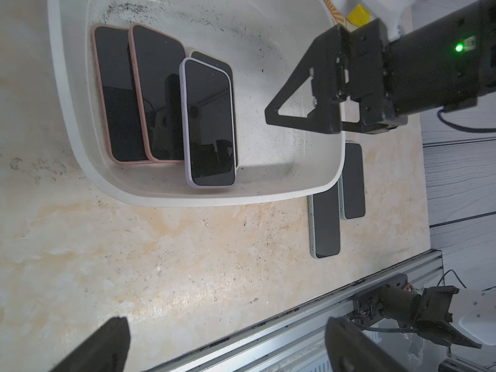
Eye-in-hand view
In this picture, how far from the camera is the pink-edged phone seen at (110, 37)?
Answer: 23.9 centimeters
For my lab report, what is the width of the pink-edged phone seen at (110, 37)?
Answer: 3.9 centimeters
